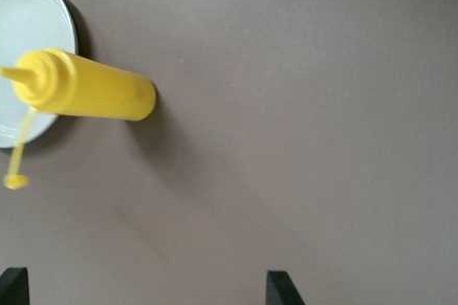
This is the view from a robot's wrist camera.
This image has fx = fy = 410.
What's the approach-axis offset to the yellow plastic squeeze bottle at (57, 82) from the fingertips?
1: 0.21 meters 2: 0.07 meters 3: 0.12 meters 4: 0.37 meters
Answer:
3
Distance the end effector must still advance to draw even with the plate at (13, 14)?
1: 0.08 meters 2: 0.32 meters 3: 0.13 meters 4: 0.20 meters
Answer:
2
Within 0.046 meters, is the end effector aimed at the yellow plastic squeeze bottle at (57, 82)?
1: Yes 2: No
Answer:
2
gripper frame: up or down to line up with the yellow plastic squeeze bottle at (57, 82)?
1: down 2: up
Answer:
2
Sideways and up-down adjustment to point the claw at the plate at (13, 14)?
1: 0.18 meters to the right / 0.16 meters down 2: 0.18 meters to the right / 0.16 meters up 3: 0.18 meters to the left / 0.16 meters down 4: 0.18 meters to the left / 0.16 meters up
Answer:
4
